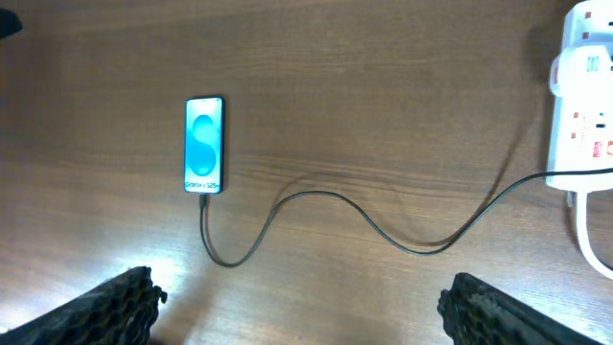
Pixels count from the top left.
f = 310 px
Is the charger near (581, 66) leftward or rightward of the gripper?
a. right
b. left
a. right
Advance the TCP 50 centimeters along its approach direction: would it remain short of the charger near (581, 66)?
a. No
b. Yes
a. No
How far vertically does the charger near (581, 66) sit from the gripper's forward line, in the gripper's own frame?
a. 3.8 centimeters down
b. 3.8 centimeters up
b. 3.8 centimeters up
